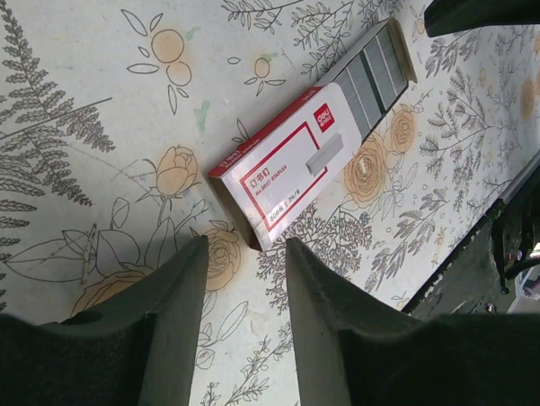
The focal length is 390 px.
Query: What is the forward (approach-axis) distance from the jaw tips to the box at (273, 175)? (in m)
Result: 0.024 m ahead.
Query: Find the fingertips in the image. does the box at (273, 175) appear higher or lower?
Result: In the image, the box at (273, 175) appears higher than the fingertips.
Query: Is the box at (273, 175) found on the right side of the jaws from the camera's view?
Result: yes
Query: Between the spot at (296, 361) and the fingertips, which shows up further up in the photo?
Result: In the photo, the fingertips appear further up.
